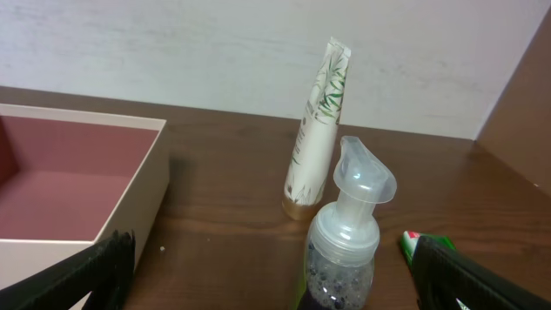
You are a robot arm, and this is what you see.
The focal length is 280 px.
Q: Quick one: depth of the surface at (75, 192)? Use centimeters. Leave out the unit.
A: 34
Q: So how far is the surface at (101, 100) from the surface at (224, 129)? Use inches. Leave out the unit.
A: 11
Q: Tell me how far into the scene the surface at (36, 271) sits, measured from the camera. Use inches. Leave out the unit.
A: 8
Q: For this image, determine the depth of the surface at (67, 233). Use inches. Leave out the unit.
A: 11
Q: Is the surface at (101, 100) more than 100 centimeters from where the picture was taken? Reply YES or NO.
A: NO
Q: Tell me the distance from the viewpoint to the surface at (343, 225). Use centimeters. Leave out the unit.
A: 17
